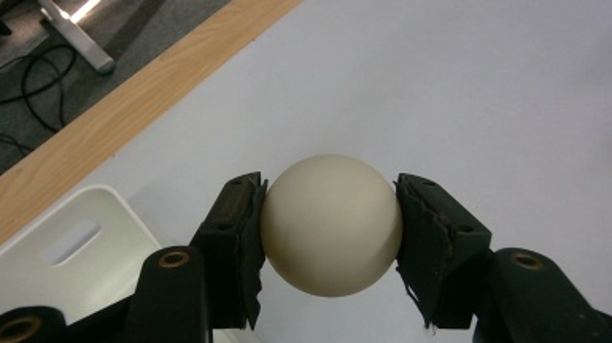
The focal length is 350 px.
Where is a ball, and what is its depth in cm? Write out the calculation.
Pixel: (329, 227)
Edge pixels: (261, 225), (401, 225)
Size in the image = 401 − 261 = 140 px
Physical size ≈ 3.8 cm
Distance from the camera = focal length × physical size ÷ size in the image = 350 × 3.8 ÷ 140 = 9.5 cm
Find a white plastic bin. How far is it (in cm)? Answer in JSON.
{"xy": [16, 275], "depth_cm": 22.1}
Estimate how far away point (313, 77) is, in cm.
36.6
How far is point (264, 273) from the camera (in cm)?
28.3
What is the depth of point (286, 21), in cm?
40.6
